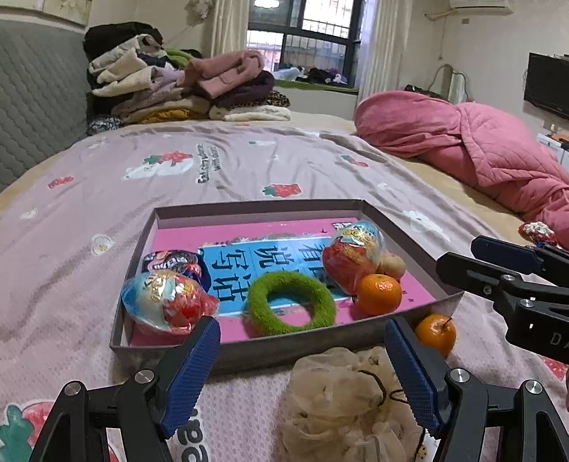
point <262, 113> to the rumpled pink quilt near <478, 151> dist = 92cm.
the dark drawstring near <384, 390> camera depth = 12cm.
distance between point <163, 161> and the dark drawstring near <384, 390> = 60cm.
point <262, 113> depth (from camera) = 119cm.
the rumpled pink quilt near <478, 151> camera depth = 62cm.
